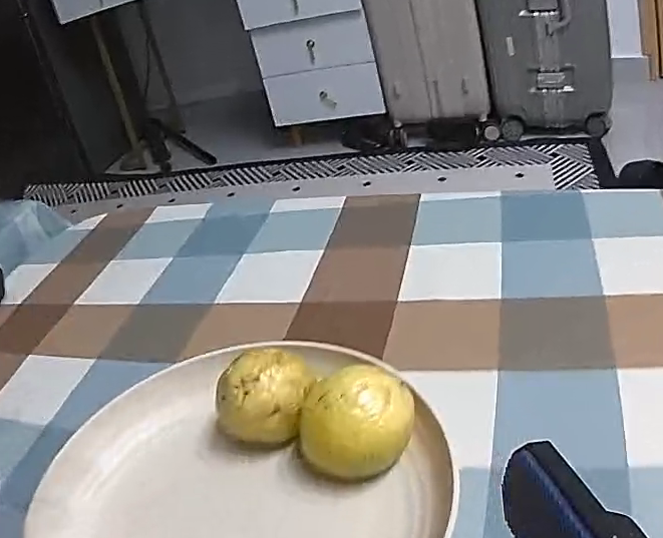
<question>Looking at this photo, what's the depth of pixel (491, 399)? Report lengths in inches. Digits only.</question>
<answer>11.9</answer>
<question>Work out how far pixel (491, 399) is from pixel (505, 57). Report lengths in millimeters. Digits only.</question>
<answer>1443</answer>
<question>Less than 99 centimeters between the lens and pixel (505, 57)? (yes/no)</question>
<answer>No.</answer>
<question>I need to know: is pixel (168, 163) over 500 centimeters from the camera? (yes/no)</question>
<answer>No.</answer>
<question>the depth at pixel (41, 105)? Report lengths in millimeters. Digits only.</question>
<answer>1917</answer>
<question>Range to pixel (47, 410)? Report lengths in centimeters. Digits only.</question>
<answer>36.0</answer>
